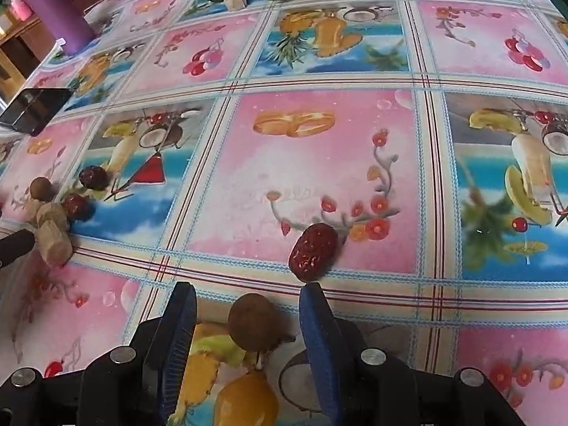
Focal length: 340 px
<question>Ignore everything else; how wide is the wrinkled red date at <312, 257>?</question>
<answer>0.7 inches.</answer>
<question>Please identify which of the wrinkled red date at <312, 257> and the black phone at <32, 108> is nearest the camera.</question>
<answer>The wrinkled red date.</answer>
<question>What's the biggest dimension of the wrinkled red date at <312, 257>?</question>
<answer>1.1 inches.</answer>
